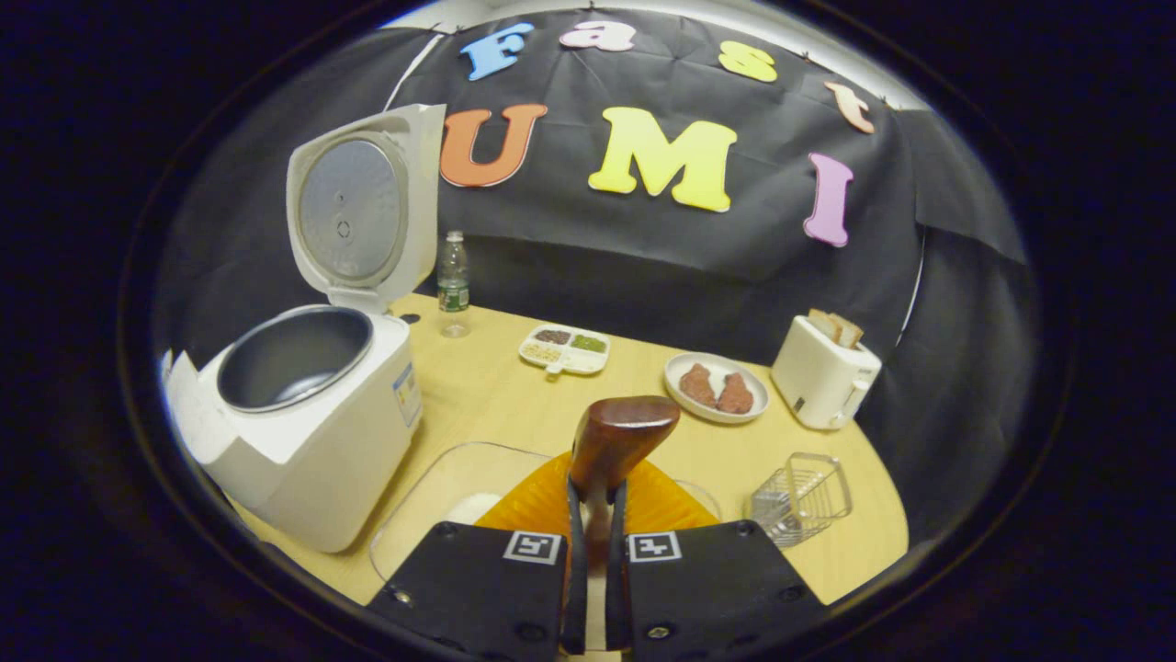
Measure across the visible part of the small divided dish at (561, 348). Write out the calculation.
True size ≈ 16.6 cm
Edges: (522, 342), (606, 359)
Apparent size = √((606 - 522)² + (359 - 342)²) = 86 px
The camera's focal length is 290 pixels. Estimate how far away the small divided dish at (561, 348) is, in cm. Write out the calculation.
Distance = focal length × true size / apparent size = 290 × 16.6 / 86 = 56.0 cm
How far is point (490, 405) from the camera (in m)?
0.386
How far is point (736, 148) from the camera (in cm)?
55.0
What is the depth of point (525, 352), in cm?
52.0
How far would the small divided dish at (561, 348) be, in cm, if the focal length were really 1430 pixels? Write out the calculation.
Distance = focal length × true size / apparent size = 1430 × 16.6 / 86 = 276.0 cm
